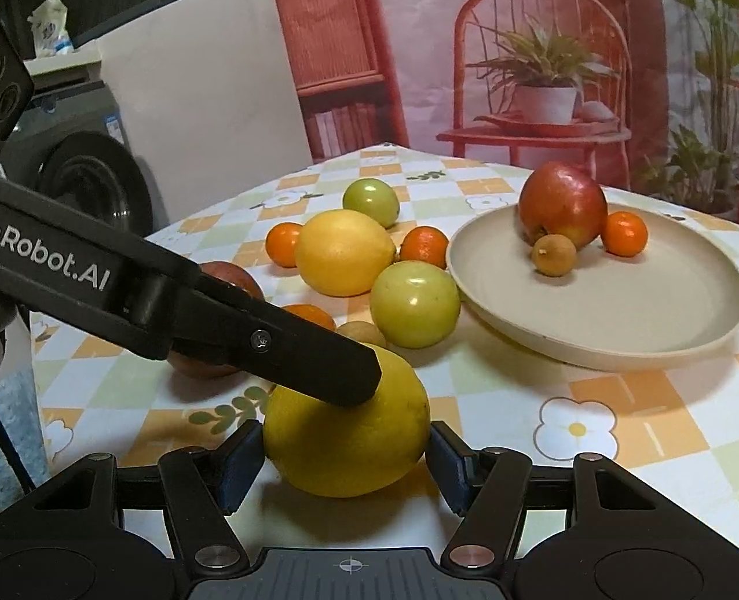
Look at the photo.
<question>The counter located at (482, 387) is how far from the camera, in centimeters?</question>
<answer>Around 19.8 centimetres.</answer>
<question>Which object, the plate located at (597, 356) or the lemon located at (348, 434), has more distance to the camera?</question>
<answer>My answer is the plate.</answer>
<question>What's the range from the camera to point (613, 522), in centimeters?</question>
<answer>I'd say 5.7 centimetres.</answer>
